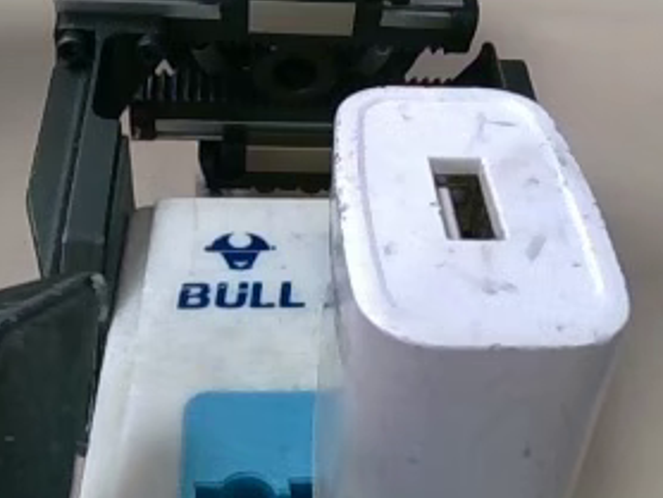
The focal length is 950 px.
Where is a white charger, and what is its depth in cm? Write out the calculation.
Pixel: (468, 356)
Edges: (338, 366), (605, 380)
Apparent size = √((605 - 338)² + (380 - 366)²) = 267 px
True size ≈ 2.4 cm
Distance = focal length · true size / apparent size = 950 · 2.4 / 267 = 8.5 cm
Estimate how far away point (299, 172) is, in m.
0.188
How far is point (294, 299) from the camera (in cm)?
13.7
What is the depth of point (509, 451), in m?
0.086
